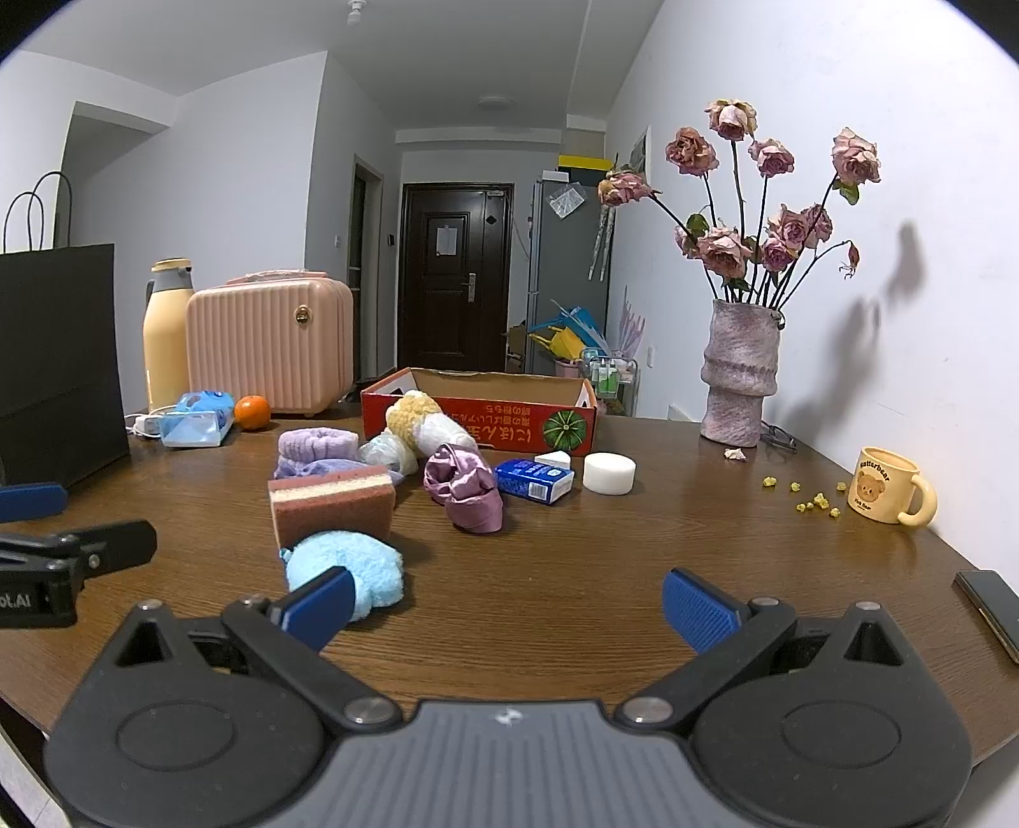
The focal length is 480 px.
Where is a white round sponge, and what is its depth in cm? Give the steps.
Location: (606, 472)
Edges: (584, 471), (634, 476)
Size in pixels = √((634 - 584)² + (476 - 471)²) = 50 px
Real size ≈ 5.7 cm
Depth = focal length · real size / size in pixels = 480 · 5.7 / 50 = 54.7 cm
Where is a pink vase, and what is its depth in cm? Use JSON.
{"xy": [741, 355], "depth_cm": 67.5}
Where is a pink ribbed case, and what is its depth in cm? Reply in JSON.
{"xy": [274, 334], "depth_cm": 69.7}
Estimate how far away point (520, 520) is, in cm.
46.0
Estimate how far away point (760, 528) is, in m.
0.457
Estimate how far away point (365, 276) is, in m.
3.973
